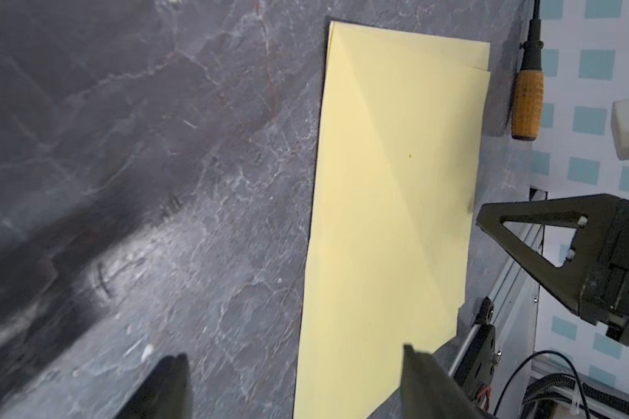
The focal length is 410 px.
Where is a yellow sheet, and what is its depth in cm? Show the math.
Location: (403, 82)
Edges: (371, 411), (411, 33)
Size in the image = √((411 − 371)² + (411 − 33)²) = 380 px
Physical size ≈ 19.8 cm
Depth = focal length × physical size ÷ size in the image = 410 × 19.8 ÷ 380 = 21.4 cm
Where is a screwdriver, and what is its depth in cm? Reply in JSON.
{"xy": [529, 79], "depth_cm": 34.0}
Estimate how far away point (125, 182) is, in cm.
10.5
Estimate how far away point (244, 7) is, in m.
0.124
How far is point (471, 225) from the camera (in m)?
0.321
